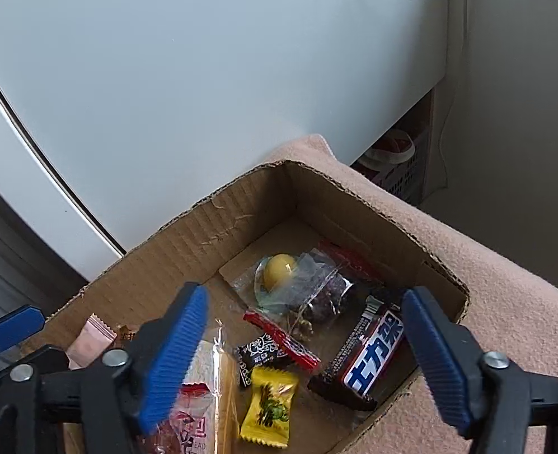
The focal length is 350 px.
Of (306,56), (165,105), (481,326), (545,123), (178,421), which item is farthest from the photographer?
(545,123)

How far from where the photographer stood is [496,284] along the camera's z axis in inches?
8.04

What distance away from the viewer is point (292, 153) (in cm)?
34.3

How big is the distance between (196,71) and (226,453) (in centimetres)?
27.1

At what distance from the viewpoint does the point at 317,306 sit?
0.655ft

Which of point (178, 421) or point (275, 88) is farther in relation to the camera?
point (275, 88)

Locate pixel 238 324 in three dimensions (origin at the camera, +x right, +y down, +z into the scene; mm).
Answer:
(-29, 68, 235)

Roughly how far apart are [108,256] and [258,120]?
7.55 inches

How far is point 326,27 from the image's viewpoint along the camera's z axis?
320mm

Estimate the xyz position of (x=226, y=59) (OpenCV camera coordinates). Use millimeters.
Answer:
(-47, -141, 267)

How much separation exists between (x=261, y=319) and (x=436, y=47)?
54.6 cm

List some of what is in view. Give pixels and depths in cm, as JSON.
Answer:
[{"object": "cardboard box", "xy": [243, 205], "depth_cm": 25.0}, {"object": "white wall", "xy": [187, 14], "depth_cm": 22.0}]

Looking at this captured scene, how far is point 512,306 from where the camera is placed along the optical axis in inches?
7.55

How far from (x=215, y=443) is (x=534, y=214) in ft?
2.443

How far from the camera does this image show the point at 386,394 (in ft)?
0.593

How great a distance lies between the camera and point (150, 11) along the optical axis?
199 millimetres

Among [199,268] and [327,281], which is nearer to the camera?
[327,281]

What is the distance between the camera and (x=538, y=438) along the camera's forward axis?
0.136m
